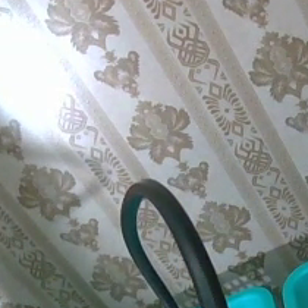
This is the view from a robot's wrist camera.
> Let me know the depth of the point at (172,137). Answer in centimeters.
59.9 cm.
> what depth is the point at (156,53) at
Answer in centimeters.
56.1 cm.
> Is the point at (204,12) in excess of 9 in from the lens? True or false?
True.
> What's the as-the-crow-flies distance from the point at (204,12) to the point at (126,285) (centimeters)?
33.2 cm.
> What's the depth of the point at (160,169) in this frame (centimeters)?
61.6 cm.
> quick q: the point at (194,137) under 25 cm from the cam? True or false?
False.
